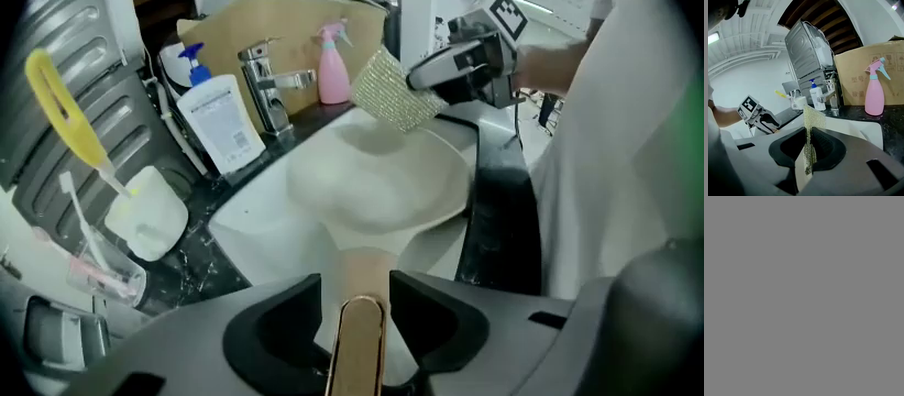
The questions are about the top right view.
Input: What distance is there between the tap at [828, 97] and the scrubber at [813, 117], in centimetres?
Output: Going straight from the tap at [828, 97] to the scrubber at [813, 117] covers 14.0 centimetres.
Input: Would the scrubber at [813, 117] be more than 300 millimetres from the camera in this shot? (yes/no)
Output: No
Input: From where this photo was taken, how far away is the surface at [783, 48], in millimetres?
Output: Along the camera's viewing axis, the surface at [783, 48] is 1708 millimetres out.
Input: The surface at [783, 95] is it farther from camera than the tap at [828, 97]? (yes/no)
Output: Yes
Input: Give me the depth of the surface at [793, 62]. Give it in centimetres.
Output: From the lens, the surface at [793, 62] is about 82.2 centimetres away.
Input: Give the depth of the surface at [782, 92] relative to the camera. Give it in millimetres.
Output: In camera coordinates, the surface at [782, 92] has a depth of 2203 millimetres.
